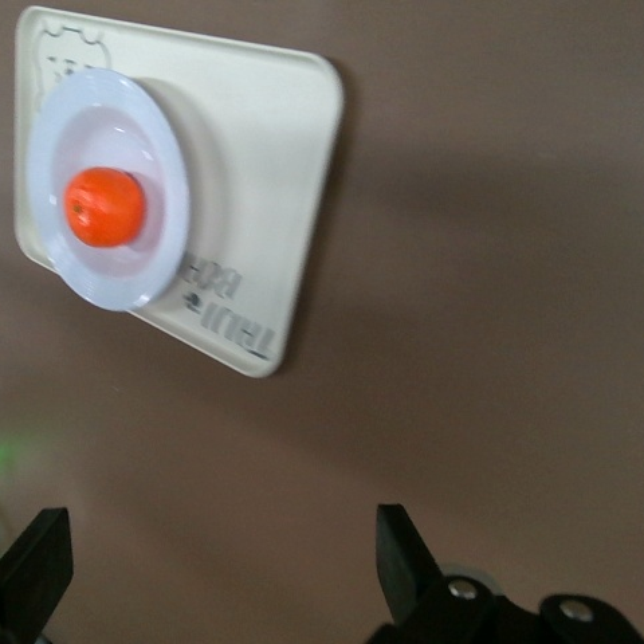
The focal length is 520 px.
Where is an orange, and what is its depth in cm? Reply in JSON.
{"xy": [102, 200], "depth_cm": 46.5}
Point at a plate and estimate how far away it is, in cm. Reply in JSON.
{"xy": [99, 120], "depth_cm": 51.1}
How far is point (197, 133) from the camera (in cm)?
45.2
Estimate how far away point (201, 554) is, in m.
0.59
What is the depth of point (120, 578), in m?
0.70
